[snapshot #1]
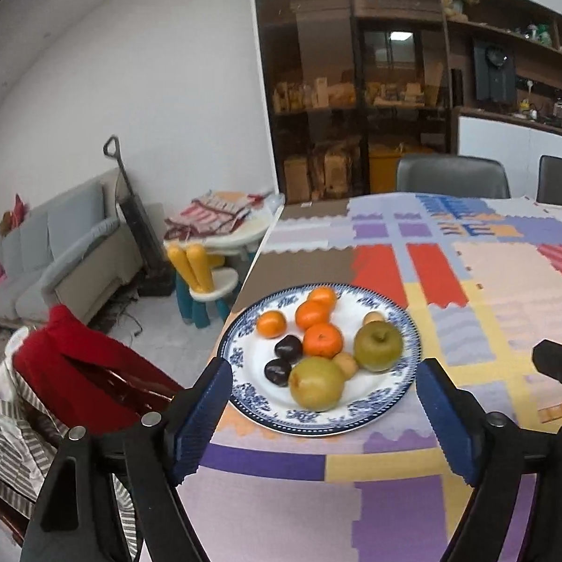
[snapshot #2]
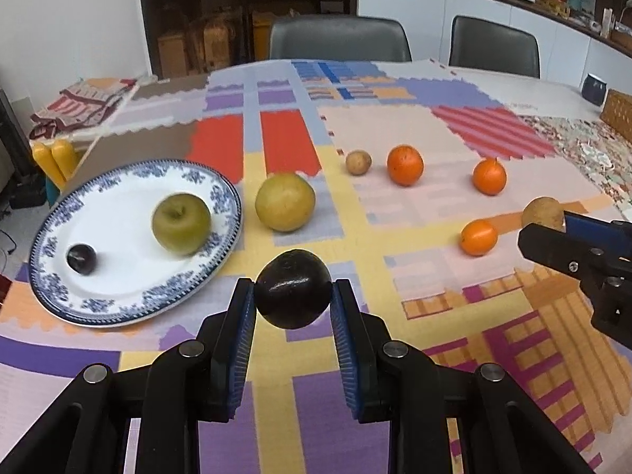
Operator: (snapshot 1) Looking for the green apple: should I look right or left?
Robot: right
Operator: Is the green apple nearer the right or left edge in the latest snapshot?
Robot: left
